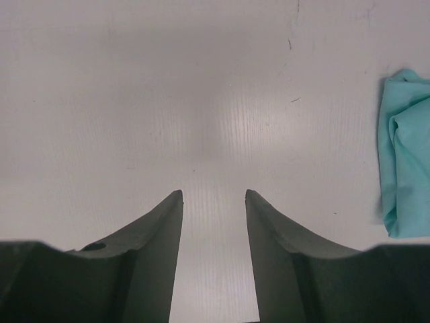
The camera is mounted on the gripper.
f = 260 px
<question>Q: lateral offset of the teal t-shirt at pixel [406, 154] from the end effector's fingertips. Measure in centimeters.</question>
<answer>right by 24.6</answer>
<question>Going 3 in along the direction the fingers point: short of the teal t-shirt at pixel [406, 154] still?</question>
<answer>Yes.</answer>
